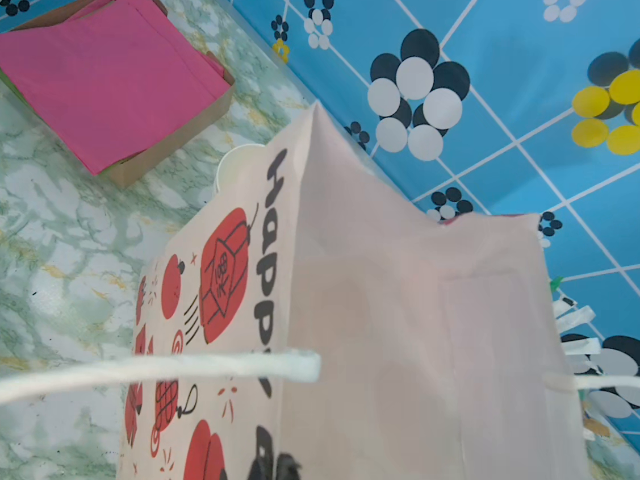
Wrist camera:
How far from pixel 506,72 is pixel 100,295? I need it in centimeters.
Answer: Straight line: 54.7 cm.
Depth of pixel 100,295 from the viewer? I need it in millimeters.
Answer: About 410 mm.
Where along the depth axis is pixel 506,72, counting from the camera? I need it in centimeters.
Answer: That's 51.5 cm.
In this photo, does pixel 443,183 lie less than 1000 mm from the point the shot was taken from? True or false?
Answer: True
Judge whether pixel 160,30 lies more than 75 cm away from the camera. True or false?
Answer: False
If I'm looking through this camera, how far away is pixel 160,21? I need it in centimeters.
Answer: 53.2 cm or so.
